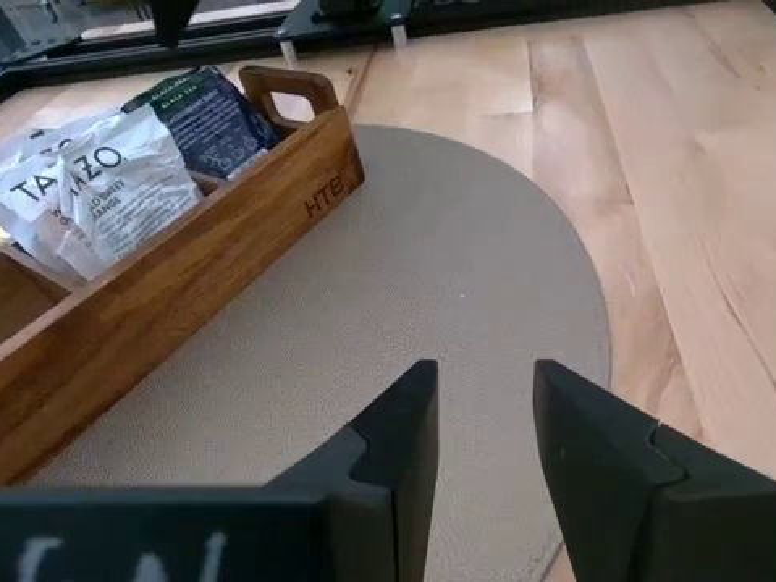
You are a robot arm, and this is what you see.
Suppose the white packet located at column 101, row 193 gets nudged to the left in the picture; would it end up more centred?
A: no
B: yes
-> A: no
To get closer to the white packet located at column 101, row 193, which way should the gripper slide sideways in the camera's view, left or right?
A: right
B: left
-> B: left
